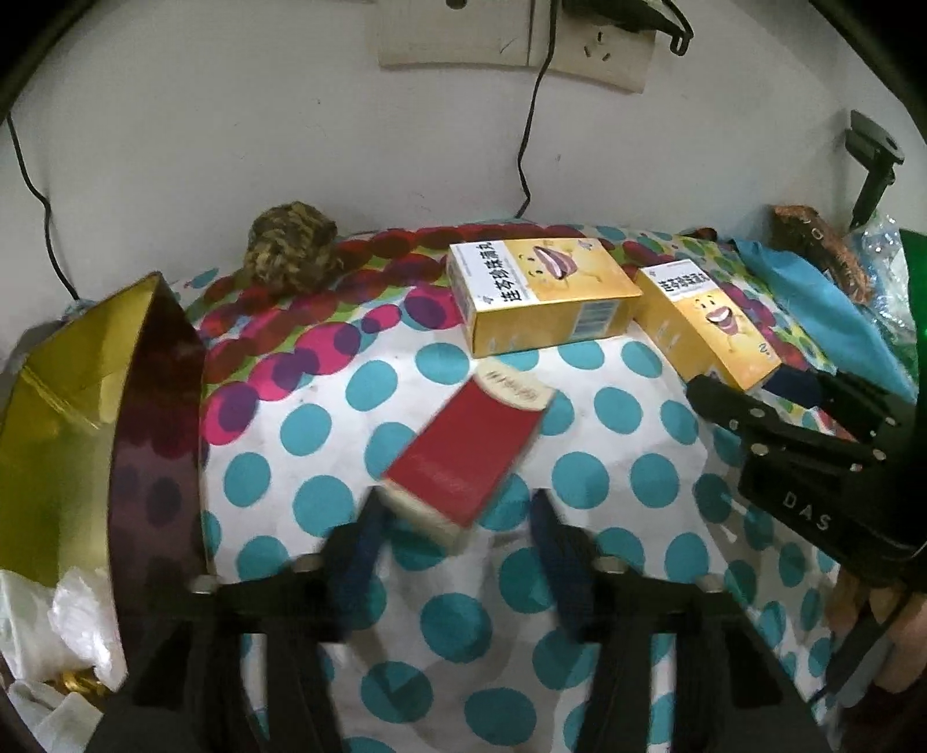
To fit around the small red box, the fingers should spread 28mm.
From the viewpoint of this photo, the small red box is 97mm away.
